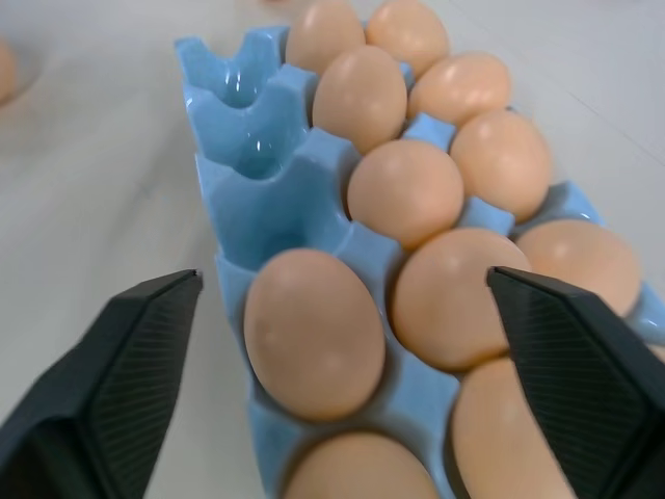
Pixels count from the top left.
From where this photo was taken, how far away is the egg near 314,331? (Unit: mm) Answer in a sentence. Answer: The distance from the camera to the egg near 314,331 is 108mm.
In terms of depth, which comes first from the camera: the point at 274,364 or the point at 500,164? Answer in a sentence. Answer: Of the point at 274,364 and the point at 500,164, the shallower in depth is the point at 274,364.
Checking: how far is the point at 236,192 from the egg near 314,331? (Unit: mm) Answer in a sentence. Answer: The direct distance between the point at 236,192 and the egg near 314,331 works out to 67mm.
Say which is nearer to the lens: the point at 267,149 or the point at 236,192. Answer in a sentence. Answer: Of the point at 267,149 and the point at 236,192, the camera is closer to the point at 236,192.
Need to know if the point at 536,213 is further from the camera than the point at 577,408. Answer: Yes
